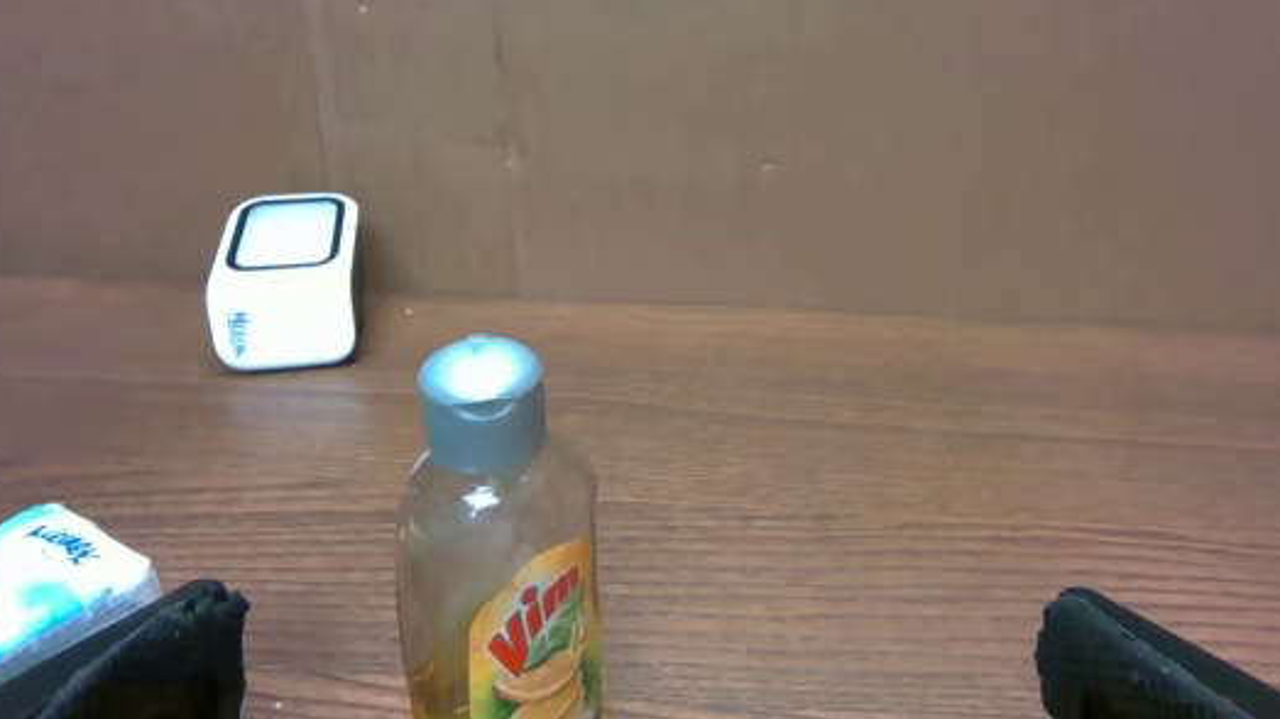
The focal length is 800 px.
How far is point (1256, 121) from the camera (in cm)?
52.7
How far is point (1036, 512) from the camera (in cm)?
40.1
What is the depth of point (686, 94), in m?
0.563
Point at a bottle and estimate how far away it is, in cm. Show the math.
Location: (498, 568)
Endpoints: (397, 564), (592, 552)
Size in pixels = sqrt((592 - 397)^2 + (564 - 552)^2) = 195 px
Real size: about 5.3 cm
Depth = focal length * real size / size in pixels = 800 * 5.3 / 195 = 21.7 cm
